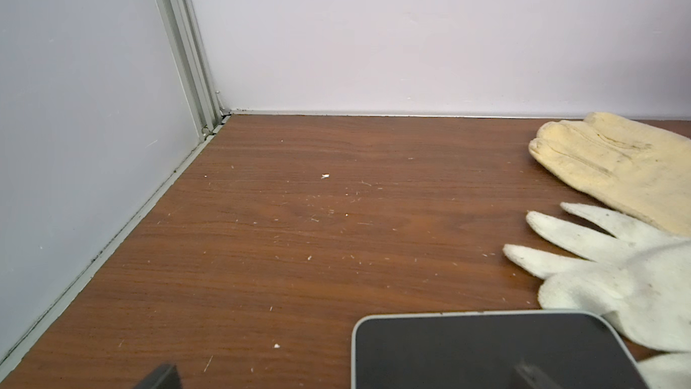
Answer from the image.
Determine if the phone at [434, 364] is positioned left of the end effector. (yes/no)
no
Distance from the jaw tips to the phone at [434, 364] along the approach axis?
6.4 centimetres
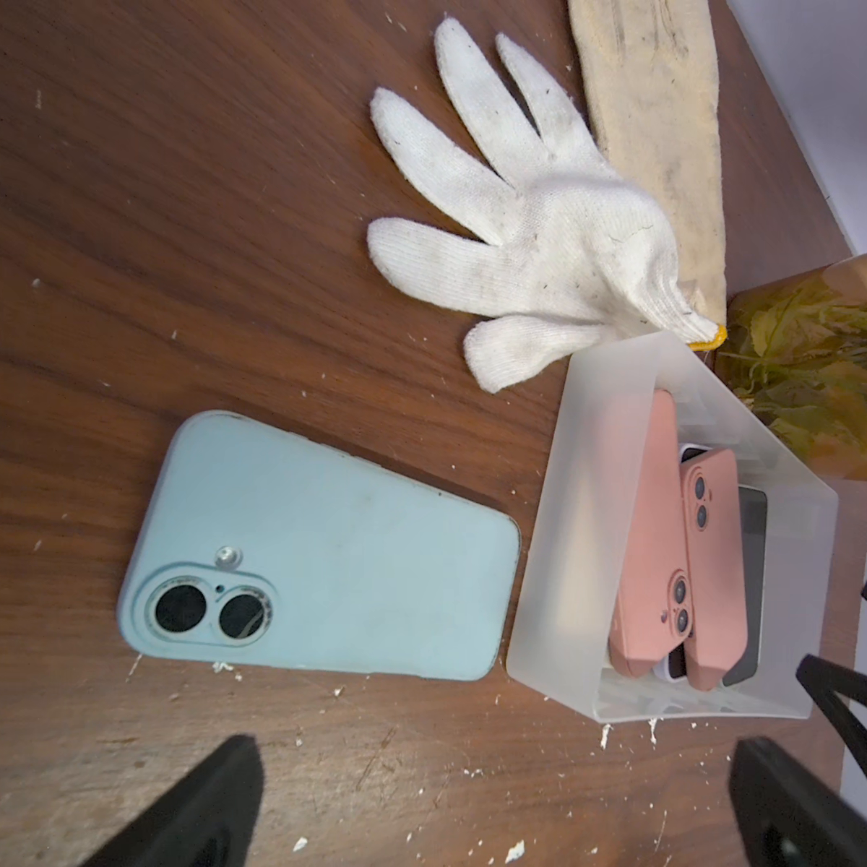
Determine if the phone at [308, 561] is positioned left of the end effector. (yes/no)
yes
Distance from the jaw tips to the storage box at [558, 660] along the approach axis?
10.2 centimetres
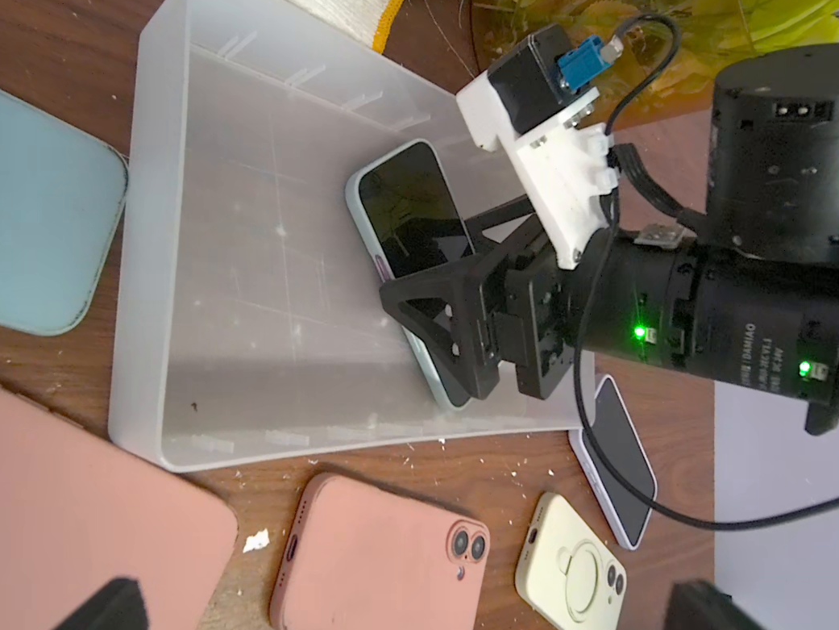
Determine if the storage box at [261, 351] is positioned left of the end effector. (yes/no)
yes
Distance from the jaw tips to the storage box at [261, 351] along the approach axis?
16.1 centimetres
